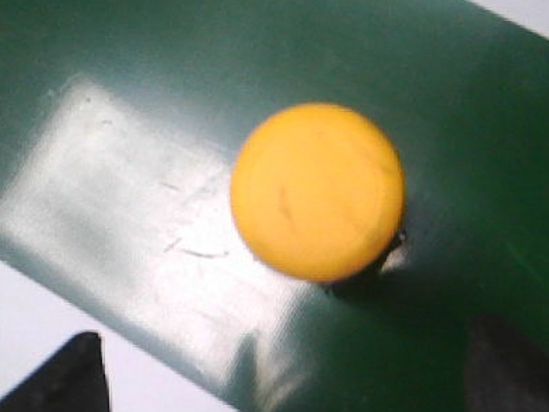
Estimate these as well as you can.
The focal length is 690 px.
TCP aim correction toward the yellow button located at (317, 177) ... 0.004 m right and 0.027 m up.
